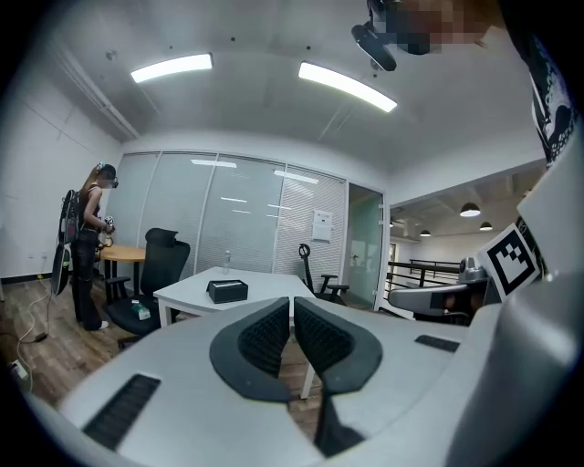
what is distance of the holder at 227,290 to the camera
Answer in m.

About 0.68 metres

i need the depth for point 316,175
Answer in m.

About 2.17 metres

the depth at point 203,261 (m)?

About 1.71 metres

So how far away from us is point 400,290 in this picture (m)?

About 0.15 metres

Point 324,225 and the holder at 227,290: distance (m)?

About 1.73 metres

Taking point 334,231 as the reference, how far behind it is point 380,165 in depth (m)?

About 0.39 metres

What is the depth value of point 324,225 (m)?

About 2.11 metres

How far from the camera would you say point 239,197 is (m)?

About 1.89 metres

